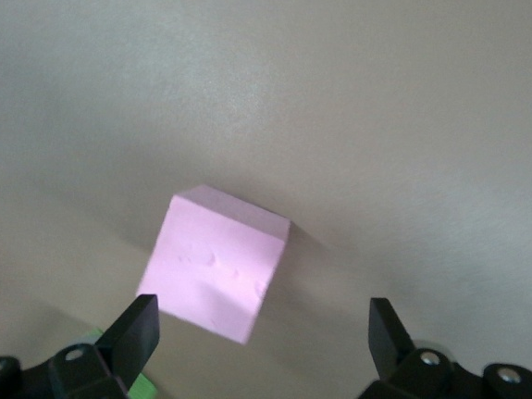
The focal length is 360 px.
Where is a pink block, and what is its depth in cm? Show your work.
Position in the image: (219, 248)
Edge pixels: (157, 238), (269, 282)
Size in the image = √((269 − 157)² + (282 − 238)²) = 120 px
Actual size ≈ 6.2 cm
Depth = focal length × actual size / size in the image = 360 × 6.2 / 120 = 18.6 cm
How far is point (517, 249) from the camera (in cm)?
24.1
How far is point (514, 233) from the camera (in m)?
0.240
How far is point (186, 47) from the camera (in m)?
0.233
